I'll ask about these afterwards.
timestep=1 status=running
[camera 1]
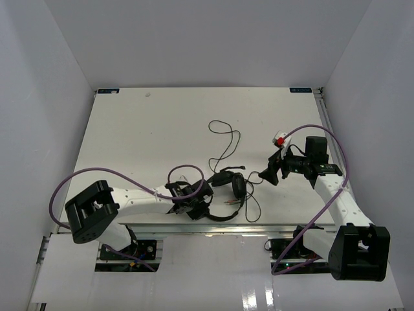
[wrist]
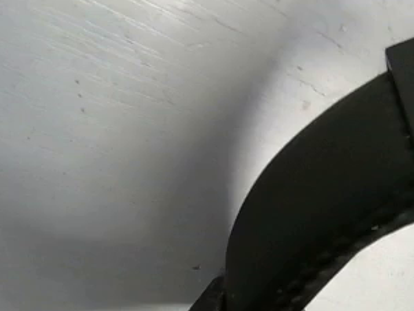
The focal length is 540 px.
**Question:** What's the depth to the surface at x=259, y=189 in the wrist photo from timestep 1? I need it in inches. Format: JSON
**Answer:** {"estimate_in": 3.9}

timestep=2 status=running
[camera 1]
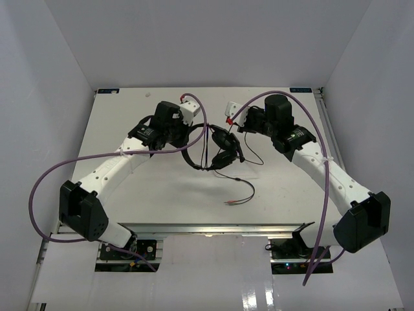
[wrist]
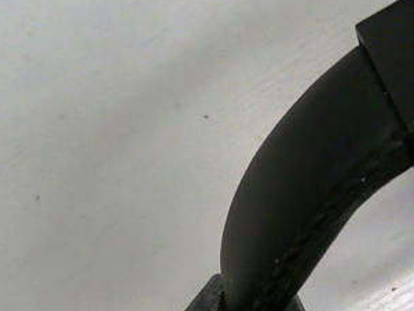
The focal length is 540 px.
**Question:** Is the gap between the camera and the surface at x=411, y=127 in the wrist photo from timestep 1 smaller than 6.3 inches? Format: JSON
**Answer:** {"estimate": true}

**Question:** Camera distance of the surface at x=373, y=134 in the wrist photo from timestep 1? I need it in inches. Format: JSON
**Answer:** {"estimate_in": 3.2}

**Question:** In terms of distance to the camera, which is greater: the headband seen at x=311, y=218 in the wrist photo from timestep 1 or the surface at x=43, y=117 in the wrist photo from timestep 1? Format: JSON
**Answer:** {"estimate": "surface at x=43, y=117 in the wrist photo from timestep 1"}

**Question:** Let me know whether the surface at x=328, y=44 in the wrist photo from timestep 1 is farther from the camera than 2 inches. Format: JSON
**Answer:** {"estimate": true}

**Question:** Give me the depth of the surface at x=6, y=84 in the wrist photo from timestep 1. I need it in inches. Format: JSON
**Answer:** {"estimate_in": 3.9}

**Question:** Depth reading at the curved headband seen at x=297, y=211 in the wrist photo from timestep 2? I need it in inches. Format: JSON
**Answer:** {"estimate_in": 3.6}

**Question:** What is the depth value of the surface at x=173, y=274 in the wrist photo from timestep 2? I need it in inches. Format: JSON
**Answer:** {"estimate_in": 12.7}

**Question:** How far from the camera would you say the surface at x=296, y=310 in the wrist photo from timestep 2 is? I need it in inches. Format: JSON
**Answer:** {"estimate_in": 4.6}

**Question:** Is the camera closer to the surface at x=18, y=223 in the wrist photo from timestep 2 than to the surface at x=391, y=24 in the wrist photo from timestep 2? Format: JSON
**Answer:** {"estimate": false}

